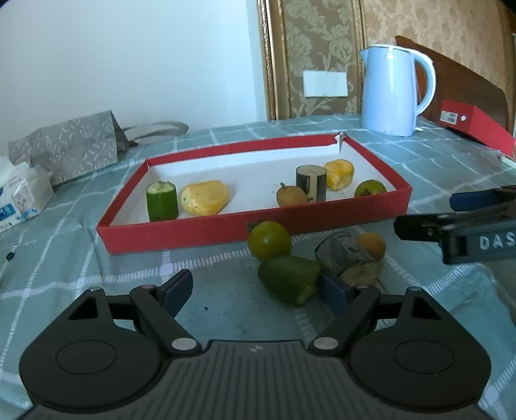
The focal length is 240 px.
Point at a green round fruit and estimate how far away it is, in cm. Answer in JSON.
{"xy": [269, 239], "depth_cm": 17.4}
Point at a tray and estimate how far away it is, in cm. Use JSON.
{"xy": [251, 168], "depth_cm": 35.0}
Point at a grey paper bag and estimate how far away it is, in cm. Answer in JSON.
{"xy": [70, 149], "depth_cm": 38.8}
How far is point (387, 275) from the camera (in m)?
0.167
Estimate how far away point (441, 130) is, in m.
0.584
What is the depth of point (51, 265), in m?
0.196
